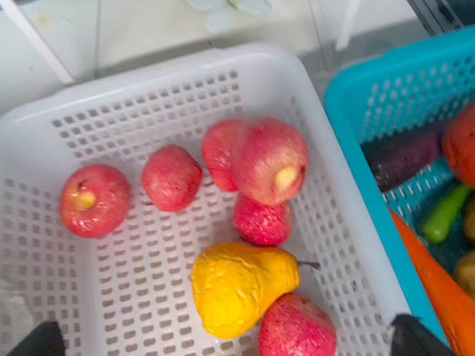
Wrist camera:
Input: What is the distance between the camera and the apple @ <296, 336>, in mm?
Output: ~250 mm
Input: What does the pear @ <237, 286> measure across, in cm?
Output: ~7.5 cm
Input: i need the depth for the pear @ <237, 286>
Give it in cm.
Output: ~25.5 cm
